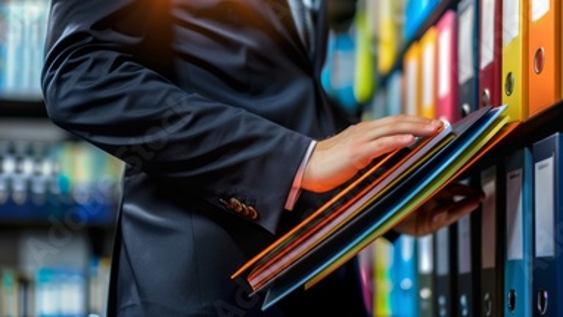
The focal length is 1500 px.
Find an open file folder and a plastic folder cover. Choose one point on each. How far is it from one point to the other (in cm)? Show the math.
Open file folder: pixel (372, 207), depth ≈ 150.0 cm
Plastic folder cover: pixel (345, 199), depth ≈ 157.2 cm
Gap across the image ≈ 2.6 cm
Depth gap = 157.2 - 150.0 = 7.2 cm
Total distance = sqrt(gap across the image^2 + depth gap^2) = sqrt(2.6^2 + 7.2^2) = 7.7 cm
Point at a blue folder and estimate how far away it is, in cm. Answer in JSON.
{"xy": [380, 210], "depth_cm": 151.4}
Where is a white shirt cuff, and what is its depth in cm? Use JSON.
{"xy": [298, 179], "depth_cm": 156.0}
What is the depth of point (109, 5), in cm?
160.4
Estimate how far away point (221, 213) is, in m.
1.649
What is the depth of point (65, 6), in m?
1.612
